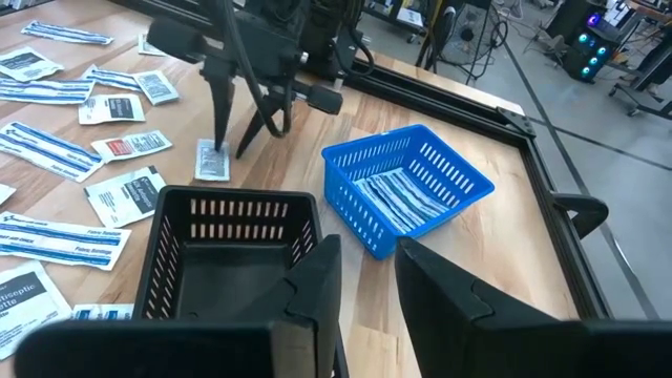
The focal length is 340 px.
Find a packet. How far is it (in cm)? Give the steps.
Position in the image: (213, 163)
Edge pixels: (196, 160), (229, 160)
Size in pixels = 229 - 196 = 33 px
Real size: about 3.2 cm
Depth = focal length * real size / size in pixels = 340 * 3.2 / 33 = 33.0 cm
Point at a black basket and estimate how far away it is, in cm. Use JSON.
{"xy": [232, 252], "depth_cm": 28.0}
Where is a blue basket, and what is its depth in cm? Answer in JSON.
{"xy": [408, 184], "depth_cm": 40.2}
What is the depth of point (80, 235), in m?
0.255
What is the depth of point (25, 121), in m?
0.317
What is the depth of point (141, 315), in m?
0.185
